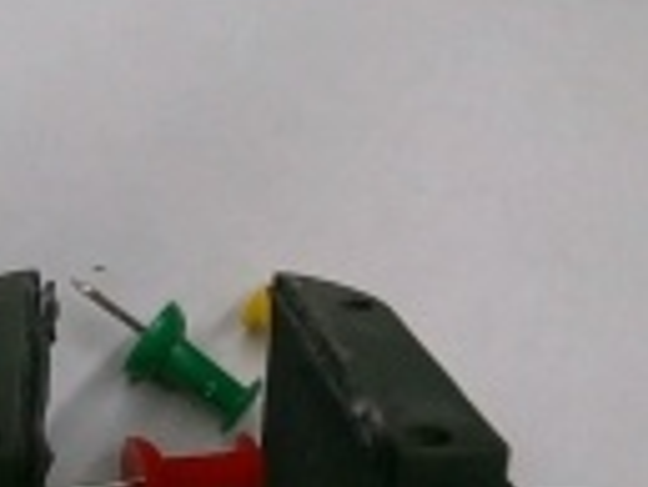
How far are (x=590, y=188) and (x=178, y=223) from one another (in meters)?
0.053

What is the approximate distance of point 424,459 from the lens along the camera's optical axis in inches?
2.55

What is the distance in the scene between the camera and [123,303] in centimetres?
12.0

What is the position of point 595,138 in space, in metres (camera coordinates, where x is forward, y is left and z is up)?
(0.153, -0.033, 0.013)

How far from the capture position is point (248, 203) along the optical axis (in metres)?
0.133

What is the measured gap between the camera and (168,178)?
131 mm

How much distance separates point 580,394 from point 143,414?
0.164 ft

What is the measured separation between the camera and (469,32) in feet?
0.518

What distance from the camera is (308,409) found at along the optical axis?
80 millimetres

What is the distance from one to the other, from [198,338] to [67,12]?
1.95 inches

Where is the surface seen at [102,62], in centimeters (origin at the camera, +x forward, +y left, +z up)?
(13.9, 2.8, 2.3)

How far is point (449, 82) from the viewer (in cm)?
15.2

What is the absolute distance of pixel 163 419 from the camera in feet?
0.374

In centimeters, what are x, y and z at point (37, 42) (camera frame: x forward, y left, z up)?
(13.8, 3.6, 2.6)

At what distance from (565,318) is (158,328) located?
50 millimetres

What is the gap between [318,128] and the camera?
0.465ft
